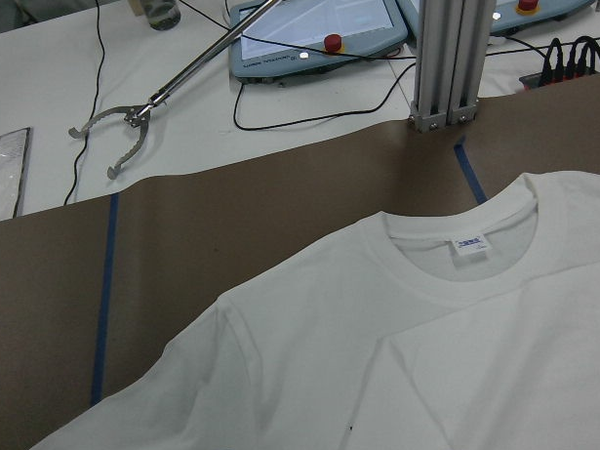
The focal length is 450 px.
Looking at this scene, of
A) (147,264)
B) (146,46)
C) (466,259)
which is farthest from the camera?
(146,46)

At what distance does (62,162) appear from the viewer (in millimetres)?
754

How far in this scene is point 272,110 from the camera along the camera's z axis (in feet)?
2.411

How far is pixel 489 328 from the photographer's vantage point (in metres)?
0.384

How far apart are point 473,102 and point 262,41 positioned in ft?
1.406

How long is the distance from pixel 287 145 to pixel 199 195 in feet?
0.687

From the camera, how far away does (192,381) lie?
0.404 m

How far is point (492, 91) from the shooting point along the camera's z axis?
67.7 centimetres

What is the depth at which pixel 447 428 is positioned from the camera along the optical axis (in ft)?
1.137

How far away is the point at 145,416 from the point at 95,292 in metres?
0.150

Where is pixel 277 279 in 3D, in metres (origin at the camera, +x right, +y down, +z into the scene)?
(-0.022, 0.054, 0.446)

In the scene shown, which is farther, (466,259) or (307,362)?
(466,259)

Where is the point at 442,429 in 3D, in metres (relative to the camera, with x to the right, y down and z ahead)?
(0.109, 0.157, 0.347)

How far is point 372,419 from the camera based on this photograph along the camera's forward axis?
1.182 ft

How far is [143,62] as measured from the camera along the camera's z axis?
0.876 meters

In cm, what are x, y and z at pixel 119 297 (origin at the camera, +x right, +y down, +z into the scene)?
(-18.7, 7.5, 46.7)

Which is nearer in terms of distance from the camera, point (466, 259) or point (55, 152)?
point (466, 259)

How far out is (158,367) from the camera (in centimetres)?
41.7

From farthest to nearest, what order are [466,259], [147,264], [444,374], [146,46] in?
[146,46] > [147,264] > [466,259] > [444,374]

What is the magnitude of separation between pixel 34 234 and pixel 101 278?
12.5cm

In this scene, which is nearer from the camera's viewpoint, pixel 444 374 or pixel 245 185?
pixel 444 374

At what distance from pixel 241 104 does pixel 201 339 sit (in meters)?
0.454

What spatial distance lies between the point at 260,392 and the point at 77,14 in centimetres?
101.5
